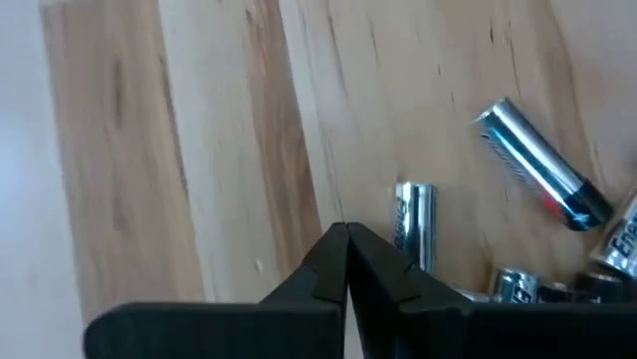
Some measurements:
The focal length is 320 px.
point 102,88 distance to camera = 113 mm.
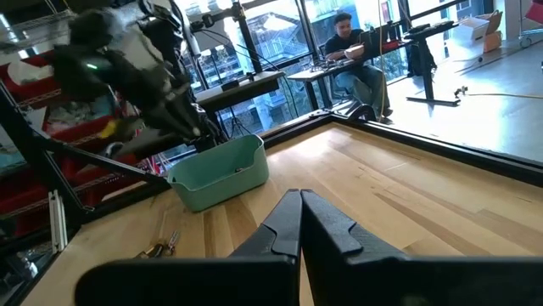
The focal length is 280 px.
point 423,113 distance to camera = 2925 mm.
